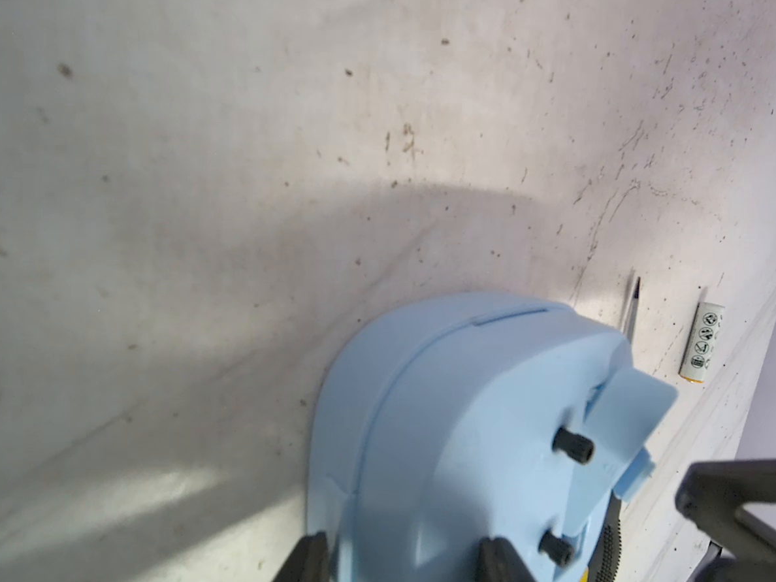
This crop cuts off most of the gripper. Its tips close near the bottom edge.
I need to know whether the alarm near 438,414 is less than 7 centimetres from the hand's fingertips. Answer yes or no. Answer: Yes
